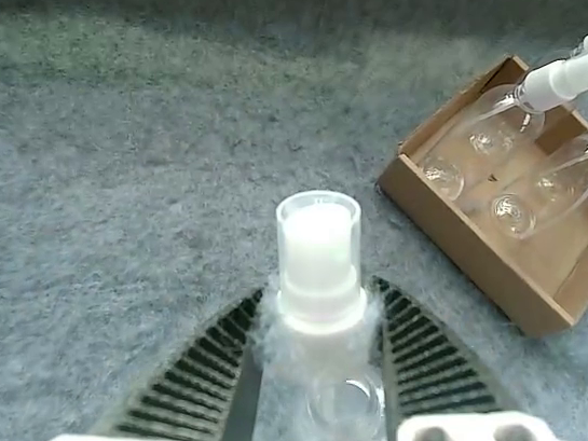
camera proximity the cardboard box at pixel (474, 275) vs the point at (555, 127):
the cardboard box at pixel (474, 275)
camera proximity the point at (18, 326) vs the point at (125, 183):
the point at (18, 326)
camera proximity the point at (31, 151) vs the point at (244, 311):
the point at (244, 311)
